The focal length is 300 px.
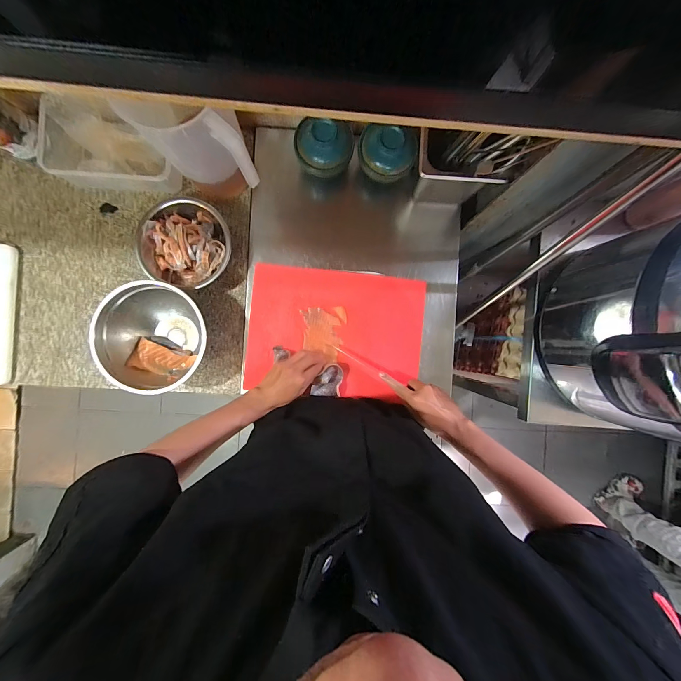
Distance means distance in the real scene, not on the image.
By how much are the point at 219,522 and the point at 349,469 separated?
0.158 metres

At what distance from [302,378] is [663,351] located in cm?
54.2

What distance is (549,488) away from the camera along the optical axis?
0.429 metres

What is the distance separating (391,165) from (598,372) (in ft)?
1.781

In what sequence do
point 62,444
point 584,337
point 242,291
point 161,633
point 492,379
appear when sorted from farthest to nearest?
point 62,444 → point 492,379 → point 242,291 → point 584,337 → point 161,633

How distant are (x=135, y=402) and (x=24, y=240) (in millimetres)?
1114

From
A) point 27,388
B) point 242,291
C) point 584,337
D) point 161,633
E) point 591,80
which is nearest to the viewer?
point 161,633

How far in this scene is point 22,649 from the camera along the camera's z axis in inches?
6.96

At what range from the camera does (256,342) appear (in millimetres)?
653

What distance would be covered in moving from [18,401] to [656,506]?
3536mm

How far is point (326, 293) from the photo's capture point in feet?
2.132

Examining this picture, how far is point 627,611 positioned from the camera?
244 millimetres

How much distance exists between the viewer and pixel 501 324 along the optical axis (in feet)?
3.466

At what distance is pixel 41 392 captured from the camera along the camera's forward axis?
166.0cm

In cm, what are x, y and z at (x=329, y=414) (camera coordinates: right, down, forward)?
(-1.8, 11.5, 46.3)

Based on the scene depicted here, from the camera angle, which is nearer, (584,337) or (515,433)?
(584,337)

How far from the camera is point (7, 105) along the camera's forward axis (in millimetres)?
590

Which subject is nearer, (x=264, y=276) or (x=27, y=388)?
(x=264, y=276)

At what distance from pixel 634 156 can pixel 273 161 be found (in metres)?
0.627

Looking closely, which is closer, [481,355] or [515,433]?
[481,355]

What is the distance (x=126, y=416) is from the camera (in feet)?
5.221

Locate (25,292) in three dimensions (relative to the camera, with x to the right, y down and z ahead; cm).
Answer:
(-71.1, -10.9, 67.4)

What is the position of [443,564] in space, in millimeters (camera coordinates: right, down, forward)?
(85, 183, 244)
